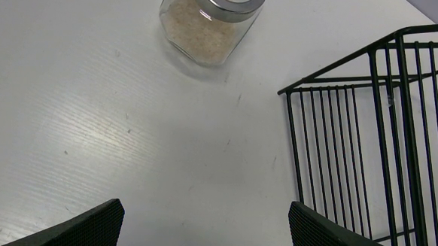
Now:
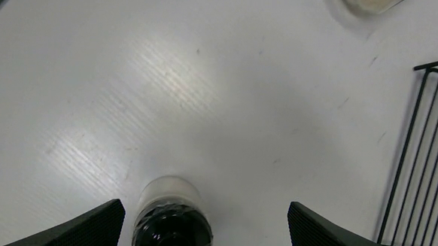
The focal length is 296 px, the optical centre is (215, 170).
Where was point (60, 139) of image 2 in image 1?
out of view
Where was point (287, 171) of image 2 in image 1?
[198, 225]
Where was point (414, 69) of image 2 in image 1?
[278, 94]
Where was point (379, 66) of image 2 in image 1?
[246, 101]
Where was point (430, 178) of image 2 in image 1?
[329, 179]
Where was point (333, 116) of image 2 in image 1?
[221, 160]
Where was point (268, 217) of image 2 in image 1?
out of view
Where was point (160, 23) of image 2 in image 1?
[20, 138]
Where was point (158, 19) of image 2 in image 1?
[16, 135]
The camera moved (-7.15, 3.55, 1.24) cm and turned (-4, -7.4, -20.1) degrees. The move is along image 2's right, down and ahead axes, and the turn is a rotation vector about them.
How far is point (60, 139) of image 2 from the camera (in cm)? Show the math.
In image 1: out of view, so can't triangulate
Depth ≈ 28.3 cm
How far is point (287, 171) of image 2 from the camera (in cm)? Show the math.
In image 1: (198, 225)
Lens distortion: small
With the camera's turn undone = (198, 225) rotated by (4, 7.4, 20.1) degrees = (221, 202)
Disparity in x = 221 - 287 = -66 px
Pixels from centre = 221 - 215 = 6 px
Depth = (focal length · move right - pixels from centre · move ahead) / disparity = (296 · (-7.15) - 6 · 1.24) / (-66) = (-2116.4 - 7.44) / (-66) = -2123.84 / (-66) = 32.2 cm
